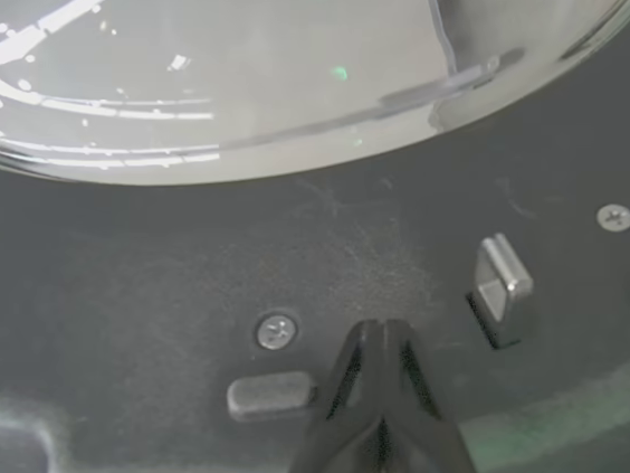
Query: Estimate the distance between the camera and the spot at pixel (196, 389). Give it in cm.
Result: 12.0
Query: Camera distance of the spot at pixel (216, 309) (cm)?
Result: 13.3
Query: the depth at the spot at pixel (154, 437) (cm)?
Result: 11.4
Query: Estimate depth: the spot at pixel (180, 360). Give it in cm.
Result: 12.5
